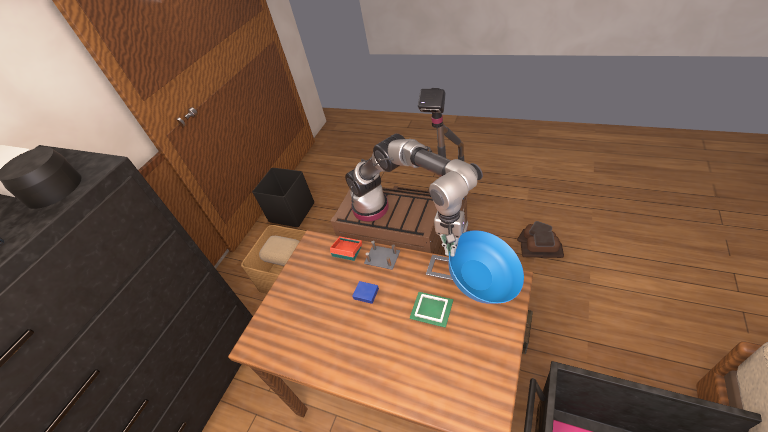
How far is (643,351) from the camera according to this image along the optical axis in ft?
6.933

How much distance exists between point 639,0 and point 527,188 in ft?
7.671

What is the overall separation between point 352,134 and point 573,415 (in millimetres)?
2954

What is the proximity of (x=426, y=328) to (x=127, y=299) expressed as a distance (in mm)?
1237

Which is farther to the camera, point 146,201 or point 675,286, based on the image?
point 675,286

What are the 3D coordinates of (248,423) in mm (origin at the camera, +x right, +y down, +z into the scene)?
(-744, 1139, 2188)

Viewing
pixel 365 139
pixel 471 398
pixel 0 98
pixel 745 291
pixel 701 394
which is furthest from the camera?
pixel 365 139

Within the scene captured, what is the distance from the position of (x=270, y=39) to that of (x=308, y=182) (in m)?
1.184

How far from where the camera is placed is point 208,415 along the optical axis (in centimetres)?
222.3

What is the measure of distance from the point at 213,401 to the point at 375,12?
433.1cm

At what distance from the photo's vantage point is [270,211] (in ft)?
10.283

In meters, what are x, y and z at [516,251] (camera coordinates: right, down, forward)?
(0.891, 0.239, 2.680)

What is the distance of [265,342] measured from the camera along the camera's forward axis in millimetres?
1631

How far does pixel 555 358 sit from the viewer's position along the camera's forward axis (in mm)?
2161

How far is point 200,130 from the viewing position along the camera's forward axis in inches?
103.13

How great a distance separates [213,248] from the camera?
2927 millimetres

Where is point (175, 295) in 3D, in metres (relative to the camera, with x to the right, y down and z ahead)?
(-0.983, 0.375, 1.879)

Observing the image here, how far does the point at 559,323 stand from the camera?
229.1 centimetres

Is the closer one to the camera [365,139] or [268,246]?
[268,246]

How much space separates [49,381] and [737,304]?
324.1 cm

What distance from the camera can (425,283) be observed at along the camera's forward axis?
1.701 metres

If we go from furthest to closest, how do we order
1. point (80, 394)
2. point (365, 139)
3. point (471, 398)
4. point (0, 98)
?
point (365, 139) → point (0, 98) → point (80, 394) → point (471, 398)

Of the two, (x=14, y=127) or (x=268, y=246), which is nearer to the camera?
(x=14, y=127)
